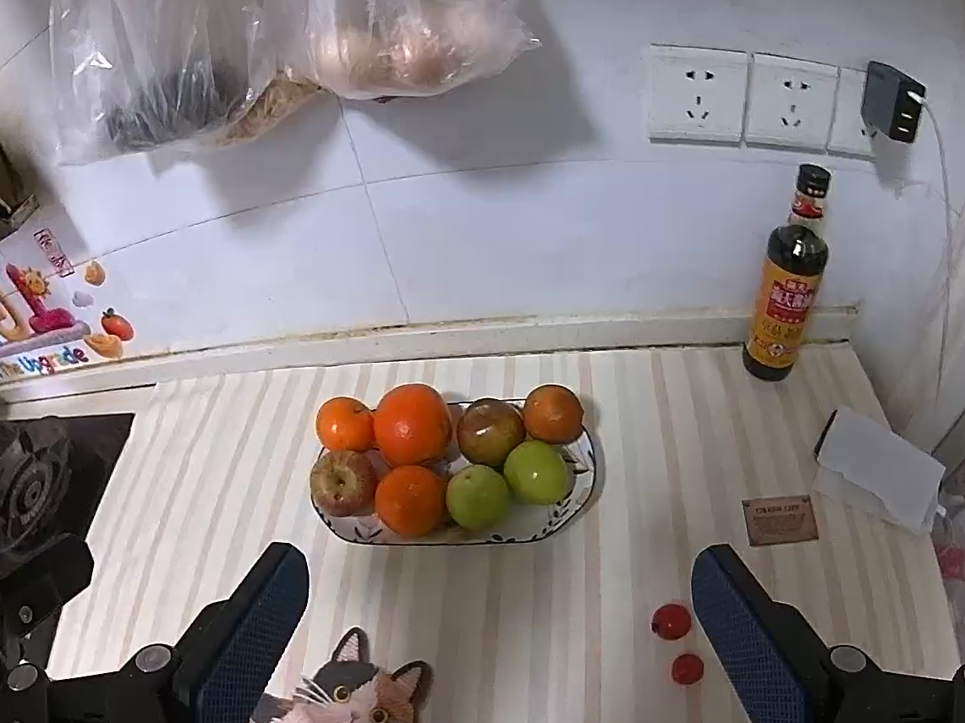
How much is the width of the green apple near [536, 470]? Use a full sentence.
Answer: The estimated width of the green apple near [536, 470] is 2.0 inches.
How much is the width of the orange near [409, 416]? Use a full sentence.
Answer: The estimated width of the orange near [409, 416] is 2.8 inches.
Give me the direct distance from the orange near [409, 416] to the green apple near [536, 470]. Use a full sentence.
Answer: The orange near [409, 416] and the green apple near [536, 470] sit about 4.9 inches from each other.
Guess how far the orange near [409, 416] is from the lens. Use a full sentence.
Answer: The image puts the orange near [409, 416] at a depth of 18.6 inches.
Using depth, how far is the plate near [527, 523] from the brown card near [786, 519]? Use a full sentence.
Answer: The estimated distance from the brown card near [786, 519] to the plate near [527, 523] is 9.7 inches.
